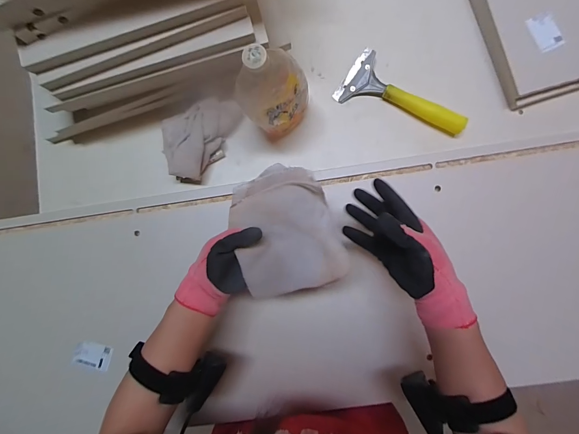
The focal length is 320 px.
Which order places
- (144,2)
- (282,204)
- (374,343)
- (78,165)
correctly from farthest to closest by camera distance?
(78,165) → (374,343) → (144,2) → (282,204)

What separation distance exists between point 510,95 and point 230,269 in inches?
20.68

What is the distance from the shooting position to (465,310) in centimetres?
35.3

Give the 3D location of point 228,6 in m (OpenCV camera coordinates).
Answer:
(-0.079, -0.276, 0.413)

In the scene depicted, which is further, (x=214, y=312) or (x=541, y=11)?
(x=541, y=11)

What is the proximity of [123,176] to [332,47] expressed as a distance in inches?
17.60

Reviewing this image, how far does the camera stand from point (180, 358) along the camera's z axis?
388mm

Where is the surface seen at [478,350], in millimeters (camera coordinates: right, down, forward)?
(207, 146, 350)

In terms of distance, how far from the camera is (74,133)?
0.545 meters

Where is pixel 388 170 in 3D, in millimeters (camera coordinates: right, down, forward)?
(164, -78, 523)

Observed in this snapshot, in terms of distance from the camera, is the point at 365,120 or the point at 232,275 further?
the point at 365,120

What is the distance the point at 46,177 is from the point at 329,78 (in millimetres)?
538

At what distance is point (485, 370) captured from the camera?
0.346 meters

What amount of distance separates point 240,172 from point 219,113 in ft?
0.341

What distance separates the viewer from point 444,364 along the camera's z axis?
1.199 ft

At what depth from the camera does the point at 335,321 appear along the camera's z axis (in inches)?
21.13

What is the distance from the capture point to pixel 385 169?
523mm

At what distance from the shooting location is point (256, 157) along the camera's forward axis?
1.810 feet

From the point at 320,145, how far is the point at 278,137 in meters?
0.075

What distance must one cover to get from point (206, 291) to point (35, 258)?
44.8 centimetres

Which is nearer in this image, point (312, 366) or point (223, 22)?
point (223, 22)

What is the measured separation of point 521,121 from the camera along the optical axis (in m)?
0.533

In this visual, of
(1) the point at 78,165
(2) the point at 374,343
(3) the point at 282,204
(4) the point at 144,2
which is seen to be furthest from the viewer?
(1) the point at 78,165
